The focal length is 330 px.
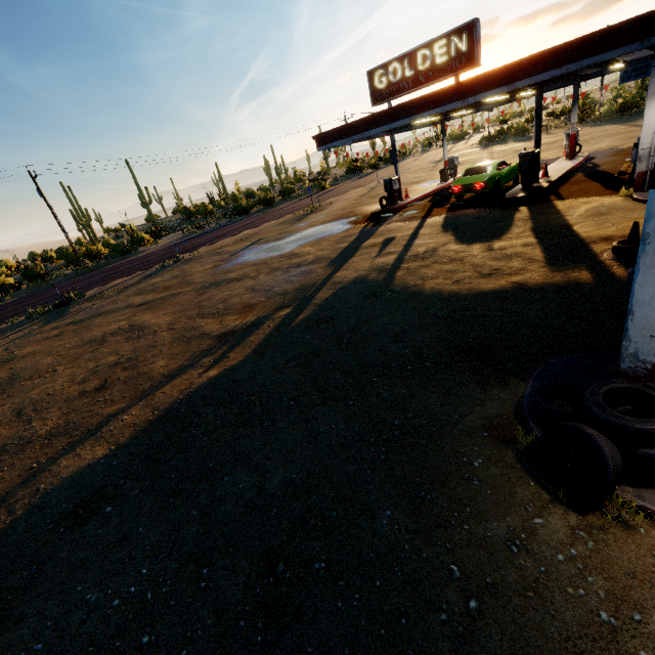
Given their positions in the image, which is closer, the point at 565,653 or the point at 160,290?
the point at 565,653

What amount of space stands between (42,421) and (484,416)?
8.96 meters

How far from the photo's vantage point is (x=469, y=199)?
1689cm

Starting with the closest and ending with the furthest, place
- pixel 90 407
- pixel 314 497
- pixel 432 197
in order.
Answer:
pixel 314 497, pixel 90 407, pixel 432 197

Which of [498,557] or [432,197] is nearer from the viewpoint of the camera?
[498,557]

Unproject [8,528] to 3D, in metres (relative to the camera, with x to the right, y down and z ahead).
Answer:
(-4.69, 2.96, 4.82)

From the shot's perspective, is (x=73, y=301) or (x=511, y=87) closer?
(x=511, y=87)

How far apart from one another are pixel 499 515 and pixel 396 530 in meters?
1.02

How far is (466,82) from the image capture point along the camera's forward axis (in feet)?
39.9

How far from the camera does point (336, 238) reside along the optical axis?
16.0 metres

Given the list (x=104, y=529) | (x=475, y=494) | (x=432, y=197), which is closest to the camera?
(x=475, y=494)

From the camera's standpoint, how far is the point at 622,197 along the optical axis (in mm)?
10750

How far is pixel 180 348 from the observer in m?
8.96

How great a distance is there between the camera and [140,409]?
265 inches

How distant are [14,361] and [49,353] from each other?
1.39 m

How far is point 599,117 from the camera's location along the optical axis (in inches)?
1384

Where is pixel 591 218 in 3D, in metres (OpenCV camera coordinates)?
(7.95, -3.29, 9.88)

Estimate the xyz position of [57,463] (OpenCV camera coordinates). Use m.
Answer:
(-4.82, 2.42, 5.85)

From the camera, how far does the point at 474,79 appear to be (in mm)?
11938

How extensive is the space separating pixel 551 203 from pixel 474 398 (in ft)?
37.6

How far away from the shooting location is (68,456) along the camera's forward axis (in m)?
5.93

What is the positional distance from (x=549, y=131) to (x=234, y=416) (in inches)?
2001

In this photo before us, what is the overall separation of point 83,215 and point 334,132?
66.2 meters
